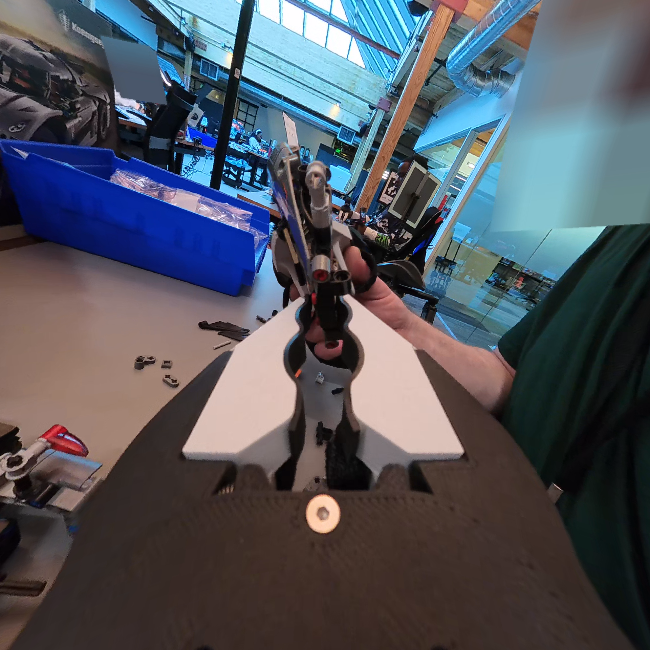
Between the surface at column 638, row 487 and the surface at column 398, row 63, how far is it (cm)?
682.3 cm.
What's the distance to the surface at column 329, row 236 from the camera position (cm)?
11.3 cm.
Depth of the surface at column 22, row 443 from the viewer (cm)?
16.5 cm.
